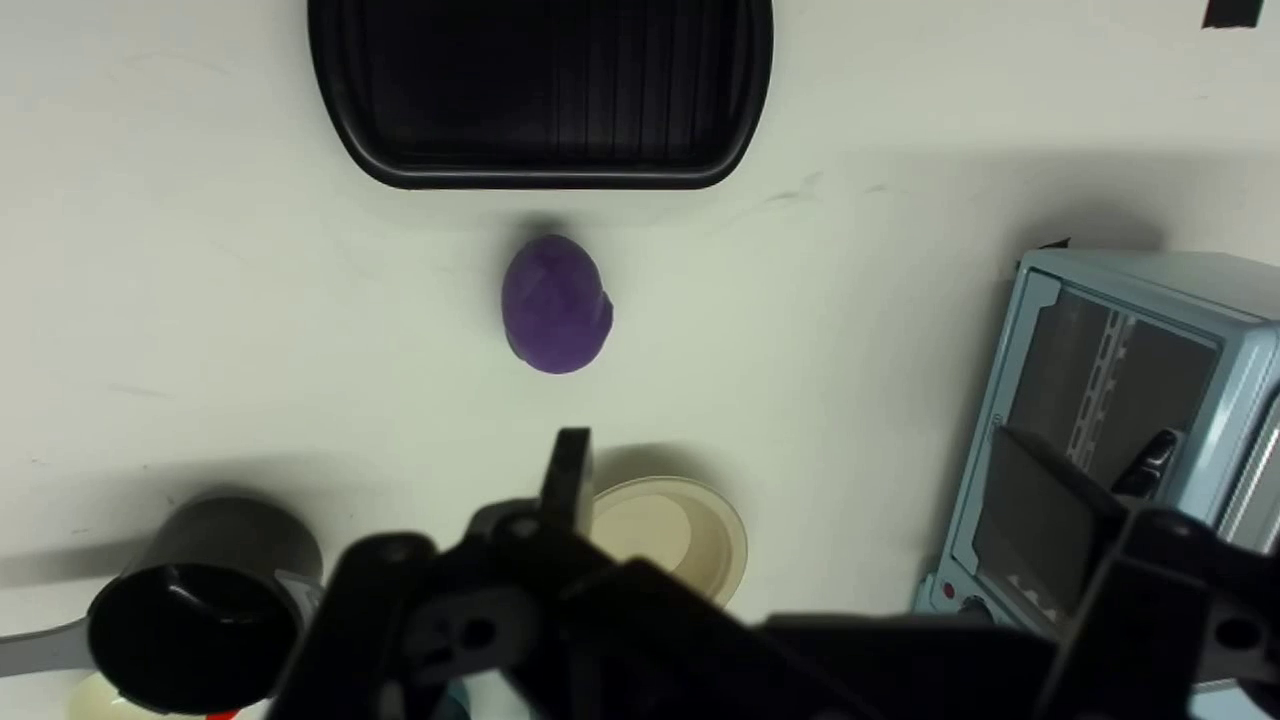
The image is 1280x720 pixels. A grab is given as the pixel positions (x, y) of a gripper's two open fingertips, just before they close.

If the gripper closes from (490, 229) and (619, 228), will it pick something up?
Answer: No

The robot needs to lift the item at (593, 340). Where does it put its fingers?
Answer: [[486, 312], [623, 295]]

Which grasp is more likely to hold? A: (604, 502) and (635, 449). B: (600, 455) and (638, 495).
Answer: B

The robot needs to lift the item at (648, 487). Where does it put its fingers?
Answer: [[668, 513], [735, 473]]

